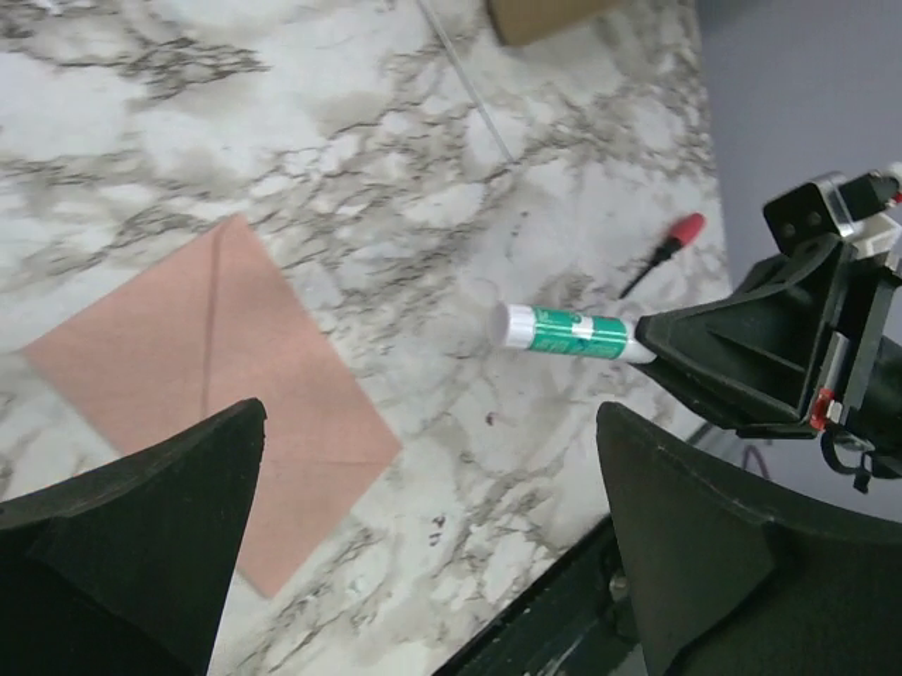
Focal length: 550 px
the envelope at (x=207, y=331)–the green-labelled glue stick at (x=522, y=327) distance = 0.150 m
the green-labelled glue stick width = 0.018 m
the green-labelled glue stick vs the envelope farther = The envelope
